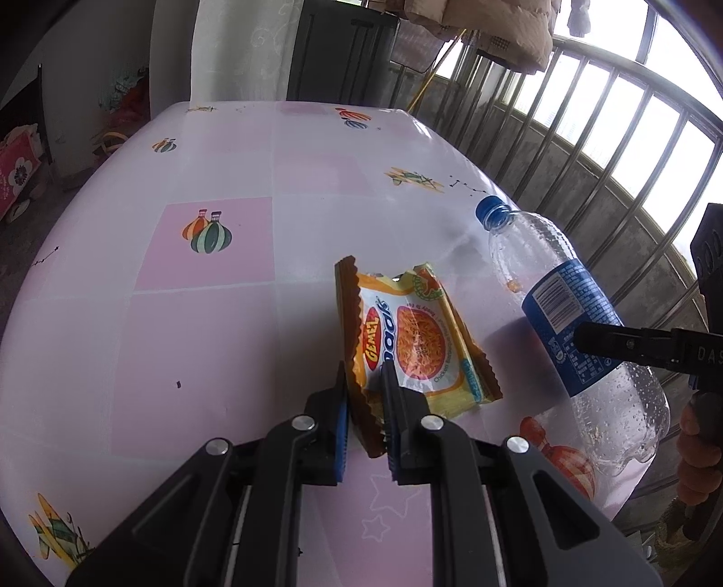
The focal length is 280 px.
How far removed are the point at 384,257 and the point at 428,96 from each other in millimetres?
1646

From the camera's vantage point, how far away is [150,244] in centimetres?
15.3

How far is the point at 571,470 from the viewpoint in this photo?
0.116 m

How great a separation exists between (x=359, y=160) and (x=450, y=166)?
0.492ft

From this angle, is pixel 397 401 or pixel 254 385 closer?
pixel 397 401

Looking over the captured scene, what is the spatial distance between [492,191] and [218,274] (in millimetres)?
359

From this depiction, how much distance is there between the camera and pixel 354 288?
11.6cm

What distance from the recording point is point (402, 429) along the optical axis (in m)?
0.075

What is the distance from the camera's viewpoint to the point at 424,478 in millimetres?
65

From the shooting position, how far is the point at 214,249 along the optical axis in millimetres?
164

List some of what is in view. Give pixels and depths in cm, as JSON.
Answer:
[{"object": "table", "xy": [217, 325], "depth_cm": 13.3}, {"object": "yellow-orange snack wrapper", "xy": [415, 343], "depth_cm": 12.1}]

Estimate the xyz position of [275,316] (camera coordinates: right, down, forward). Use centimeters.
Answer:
(-4.6, 0.7, 14.6)

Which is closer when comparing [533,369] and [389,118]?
[533,369]

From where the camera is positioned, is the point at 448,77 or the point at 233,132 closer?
the point at 233,132

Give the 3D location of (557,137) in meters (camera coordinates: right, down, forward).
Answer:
(0.748, -0.634, 0.717)

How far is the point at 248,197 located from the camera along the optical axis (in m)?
0.207

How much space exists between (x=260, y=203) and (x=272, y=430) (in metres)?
0.187

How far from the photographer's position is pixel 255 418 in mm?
110
